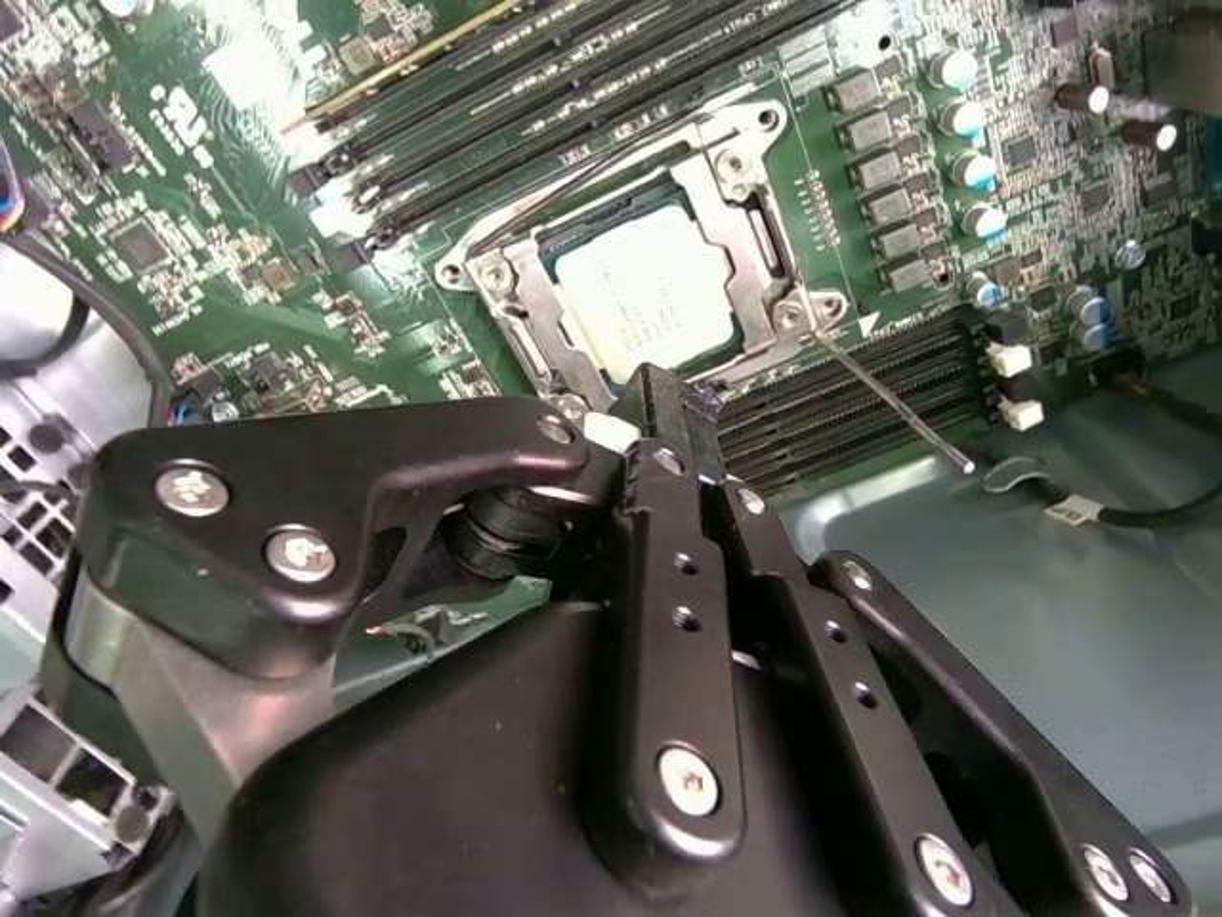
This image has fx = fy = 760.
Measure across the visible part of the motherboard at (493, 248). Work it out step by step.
Real span ≈ 32.1 cm
Edge pixels: (56, 248), (1198, 248)
Span in the image = 1198 − 56 = 1142 px
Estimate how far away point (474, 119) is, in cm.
18.9
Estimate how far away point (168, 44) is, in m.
0.182
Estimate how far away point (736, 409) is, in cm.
23.6
